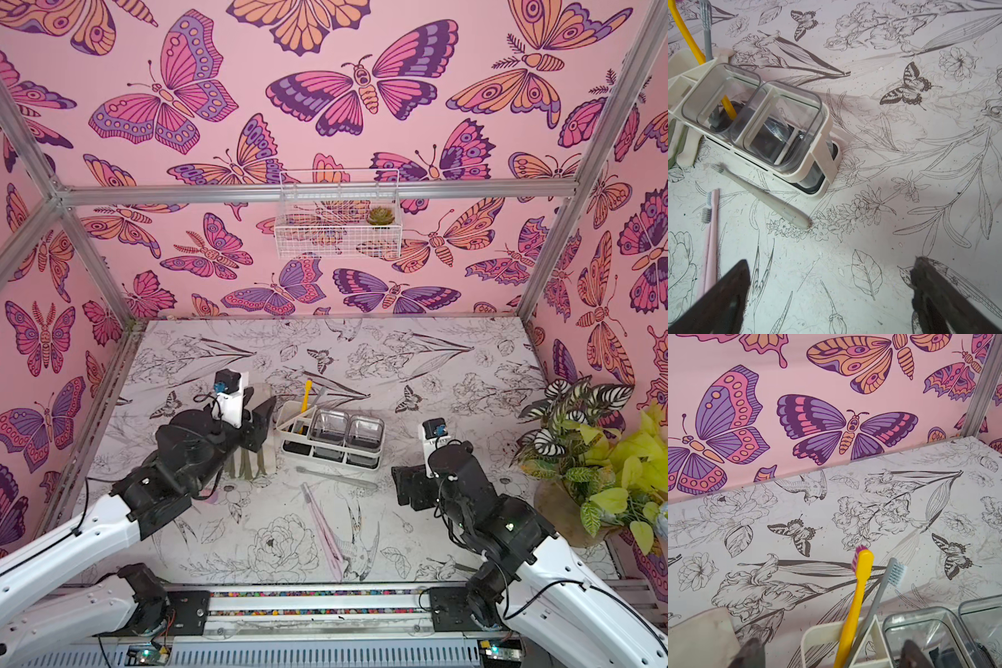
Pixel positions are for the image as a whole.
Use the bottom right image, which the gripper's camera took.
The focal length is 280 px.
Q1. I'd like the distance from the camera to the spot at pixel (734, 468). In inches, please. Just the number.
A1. 22.7

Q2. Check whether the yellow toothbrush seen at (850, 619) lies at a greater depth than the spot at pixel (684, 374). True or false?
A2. False

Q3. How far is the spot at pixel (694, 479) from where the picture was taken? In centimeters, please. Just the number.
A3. 55.0

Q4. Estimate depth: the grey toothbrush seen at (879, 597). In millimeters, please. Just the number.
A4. 247

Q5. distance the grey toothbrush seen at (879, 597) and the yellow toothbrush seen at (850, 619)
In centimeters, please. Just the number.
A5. 3.1

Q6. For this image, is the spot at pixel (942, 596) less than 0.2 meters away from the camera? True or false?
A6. False

